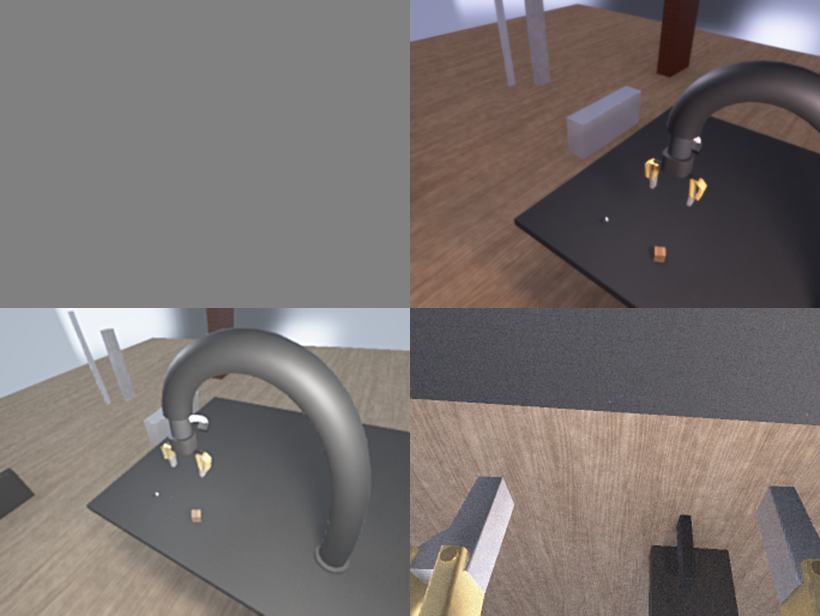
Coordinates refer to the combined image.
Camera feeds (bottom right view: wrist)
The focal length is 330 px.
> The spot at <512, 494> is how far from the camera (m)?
Close to 1.667 m.
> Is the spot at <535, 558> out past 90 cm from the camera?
Yep
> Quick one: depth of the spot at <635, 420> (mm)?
I'd estimate 1255 mm.
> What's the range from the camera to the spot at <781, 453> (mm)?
Roughly 1325 mm from the viewpoint.
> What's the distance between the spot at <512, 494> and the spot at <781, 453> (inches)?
Somewhere around 48.8 in.
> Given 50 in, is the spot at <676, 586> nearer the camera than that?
Nope
